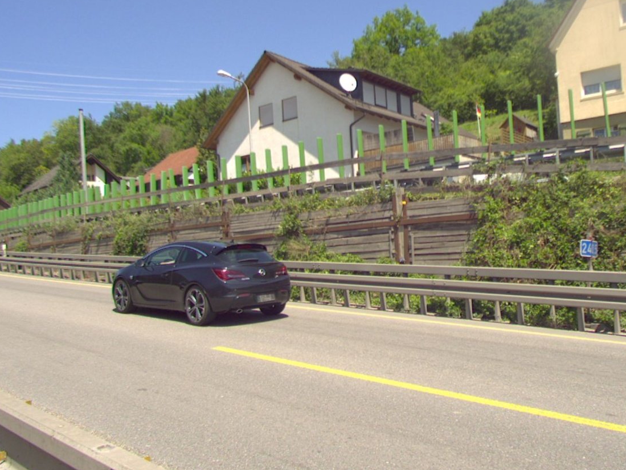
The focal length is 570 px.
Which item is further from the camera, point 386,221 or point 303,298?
point 386,221

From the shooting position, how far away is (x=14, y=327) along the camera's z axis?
1061 cm

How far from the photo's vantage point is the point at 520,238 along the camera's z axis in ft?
33.5

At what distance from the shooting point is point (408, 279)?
10.9 m

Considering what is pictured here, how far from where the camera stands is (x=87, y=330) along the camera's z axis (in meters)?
9.87

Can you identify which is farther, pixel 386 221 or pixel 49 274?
pixel 49 274

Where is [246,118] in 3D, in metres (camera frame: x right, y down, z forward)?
(-4.08, -7.16, 36.43)

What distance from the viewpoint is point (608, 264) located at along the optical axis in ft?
30.4

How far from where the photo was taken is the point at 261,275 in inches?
348

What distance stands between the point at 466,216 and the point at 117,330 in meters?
6.83

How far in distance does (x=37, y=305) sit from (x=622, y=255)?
1290cm

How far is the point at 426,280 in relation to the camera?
410 inches

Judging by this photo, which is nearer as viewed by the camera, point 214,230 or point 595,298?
point 595,298

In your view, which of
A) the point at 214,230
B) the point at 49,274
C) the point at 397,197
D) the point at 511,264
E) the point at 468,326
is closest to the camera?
the point at 468,326

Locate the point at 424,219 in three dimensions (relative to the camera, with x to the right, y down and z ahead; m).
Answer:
(2.41, -0.33, 12.07)

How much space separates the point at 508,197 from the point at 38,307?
10752mm

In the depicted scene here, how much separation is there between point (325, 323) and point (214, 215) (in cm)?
858

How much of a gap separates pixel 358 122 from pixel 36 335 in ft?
76.7

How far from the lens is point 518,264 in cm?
999

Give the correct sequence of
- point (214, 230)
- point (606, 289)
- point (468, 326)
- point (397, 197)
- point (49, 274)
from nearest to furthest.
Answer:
point (606, 289)
point (468, 326)
point (397, 197)
point (214, 230)
point (49, 274)

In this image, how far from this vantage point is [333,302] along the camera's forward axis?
30.4 feet

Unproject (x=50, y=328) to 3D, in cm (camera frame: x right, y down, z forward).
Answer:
(-453, 159, 1032)

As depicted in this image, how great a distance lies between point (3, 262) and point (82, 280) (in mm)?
7690
